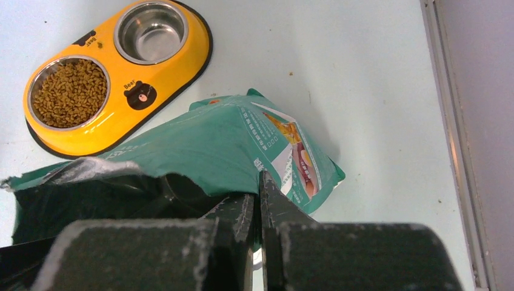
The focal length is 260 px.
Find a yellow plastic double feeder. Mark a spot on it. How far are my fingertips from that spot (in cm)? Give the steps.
Where the fingertips would meet: at (258, 176), depth ≈ 14.9 cm
Yellow plastic double feeder: at (148, 48), depth ≈ 50.7 cm
Ahead = object depth - fingertip depth = 50.7 - 14.9 = 35.8 cm
Right of the fingertips ≈ -21.5 cm
Down from the fingertips ≈ -21.0 cm
Distance = √(ahead² + right² + down²) = √(35.8² + (-21.5)² + (-21.0)²) = 46.7 cm
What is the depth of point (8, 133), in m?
0.469
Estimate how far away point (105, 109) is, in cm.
43.3
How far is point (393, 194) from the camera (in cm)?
44.6
